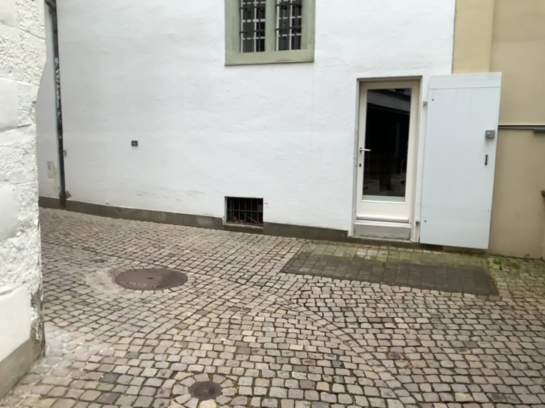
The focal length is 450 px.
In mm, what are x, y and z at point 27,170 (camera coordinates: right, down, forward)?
(-1454, -207, 2721)

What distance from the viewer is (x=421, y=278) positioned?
4910 millimetres

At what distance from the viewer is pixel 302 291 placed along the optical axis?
14.8ft

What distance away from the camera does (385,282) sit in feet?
15.7

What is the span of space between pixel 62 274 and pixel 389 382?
10.9 feet

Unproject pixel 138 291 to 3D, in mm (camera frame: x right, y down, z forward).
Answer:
(-1222, 821, 4238)

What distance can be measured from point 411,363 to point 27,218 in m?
2.65

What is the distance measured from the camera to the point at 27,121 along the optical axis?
2.68 metres

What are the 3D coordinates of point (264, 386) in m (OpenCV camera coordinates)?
(-0.02, 1.11, 2.73)

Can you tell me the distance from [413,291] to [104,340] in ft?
9.55

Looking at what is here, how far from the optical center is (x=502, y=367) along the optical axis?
9.91ft

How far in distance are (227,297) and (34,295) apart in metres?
1.80

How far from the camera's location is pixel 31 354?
9.23ft

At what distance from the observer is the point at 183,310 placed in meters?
3.86

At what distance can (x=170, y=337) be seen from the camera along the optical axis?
332 centimetres

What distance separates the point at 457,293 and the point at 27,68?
13.4 ft

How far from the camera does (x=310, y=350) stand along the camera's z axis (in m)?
3.23
